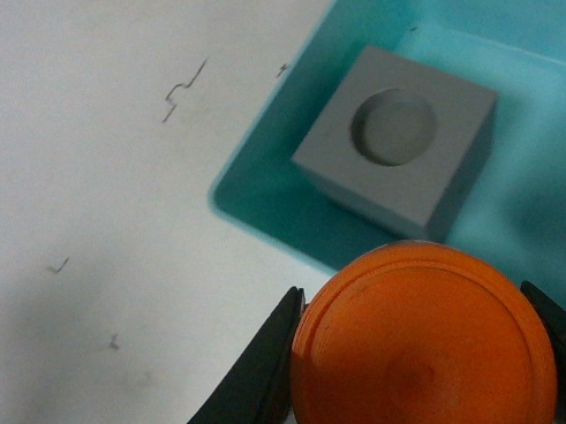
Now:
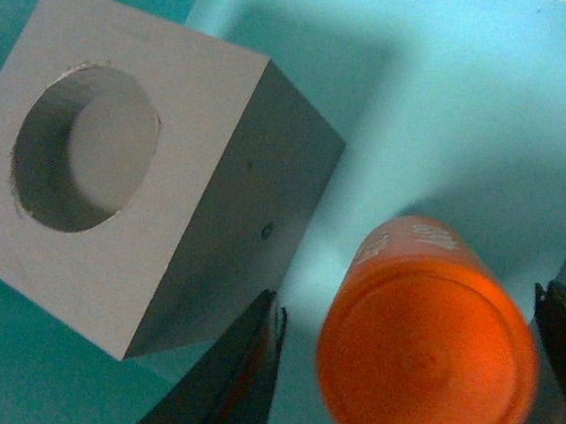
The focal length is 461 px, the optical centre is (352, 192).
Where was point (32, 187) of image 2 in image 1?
[359, 146]
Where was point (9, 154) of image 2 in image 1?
[348, 128]
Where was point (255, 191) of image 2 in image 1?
[473, 161]
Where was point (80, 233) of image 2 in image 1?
[392, 167]
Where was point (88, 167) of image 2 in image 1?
[384, 140]
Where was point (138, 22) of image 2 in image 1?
[422, 69]
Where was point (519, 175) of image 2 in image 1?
out of view
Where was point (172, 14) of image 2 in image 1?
hidden
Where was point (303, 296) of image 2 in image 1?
[465, 239]
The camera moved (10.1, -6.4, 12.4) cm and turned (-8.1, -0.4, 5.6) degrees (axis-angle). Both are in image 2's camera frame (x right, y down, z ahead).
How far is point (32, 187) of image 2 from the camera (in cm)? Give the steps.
In image 1: (359, 146)
Lens distortion: small
Without the rotation = (359, 146) rotated by (8.1, 0.4, -5.6) degrees = (355, 78)
Shift in x = 355 − 32 = 323 px
Pixels from centre = 355 − 352 = 3 px
Depth = (focal length × move right − pixels from centre × move ahead) / shift = (461 × 10.1 − 3 × 12.4) / 323 = (4656.1 − 37.2) / 323 = 4618.9 / 323 = 14.3 cm
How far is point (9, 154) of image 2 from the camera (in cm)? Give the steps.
In image 1: (348, 128)
Lens distortion: small
Without the rotation = (348, 128) rotated by (8.1, 0.4, -5.6) degrees = (341, 60)
Shift in x = 341 − 9 = 332 px
Pixels from centre = 341 − 352 = -11 px
Depth = (focal length × move right − pixels from centre × move ahead) / shift = (461 × 10.1 − (-11) × 12.4) / 332 = (4656.1 − (-136.4)) / 332 = 4792.5 / 332 = 14.4 cm
